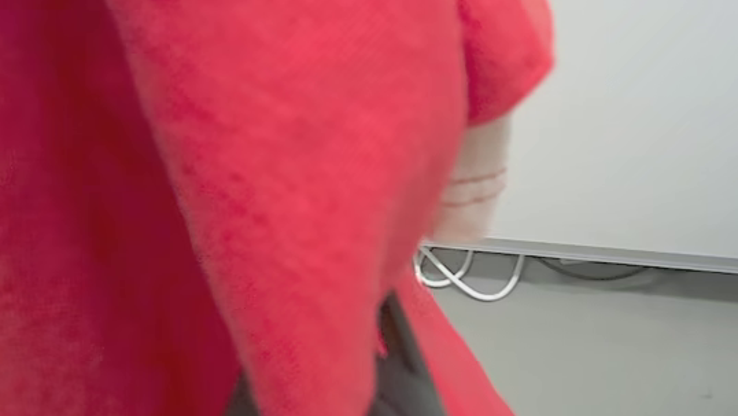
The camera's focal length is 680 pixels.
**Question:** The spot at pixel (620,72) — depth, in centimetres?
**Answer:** Its depth is about 62.4 cm.

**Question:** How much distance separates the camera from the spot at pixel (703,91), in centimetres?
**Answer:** Estimated at 61.5 cm.

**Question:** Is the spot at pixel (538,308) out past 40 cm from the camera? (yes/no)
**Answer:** Yes

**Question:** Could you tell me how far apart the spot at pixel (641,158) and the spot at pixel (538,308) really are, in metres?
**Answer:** Estimated: 0.216 m.

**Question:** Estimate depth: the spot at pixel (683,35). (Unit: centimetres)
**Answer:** That's 59.0 cm.

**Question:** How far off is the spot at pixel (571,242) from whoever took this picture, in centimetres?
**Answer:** About 74.8 cm.

